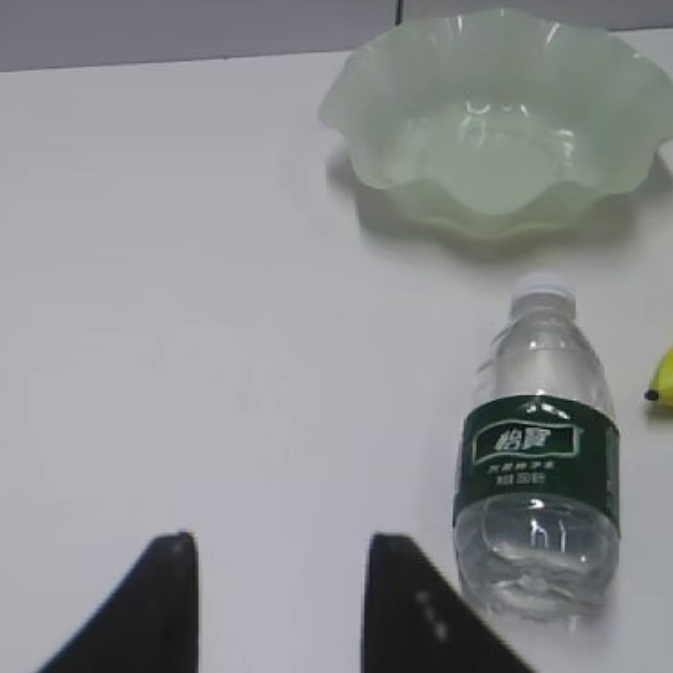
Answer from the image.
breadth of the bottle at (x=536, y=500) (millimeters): 63
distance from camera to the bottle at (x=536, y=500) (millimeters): 351
